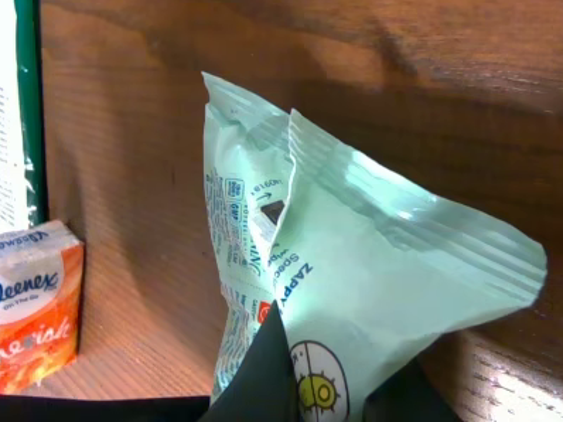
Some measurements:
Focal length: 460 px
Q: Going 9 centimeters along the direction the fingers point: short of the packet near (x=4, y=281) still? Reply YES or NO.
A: NO.
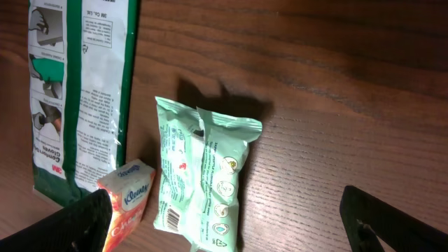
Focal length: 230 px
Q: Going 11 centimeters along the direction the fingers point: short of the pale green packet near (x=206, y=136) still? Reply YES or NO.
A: NO.
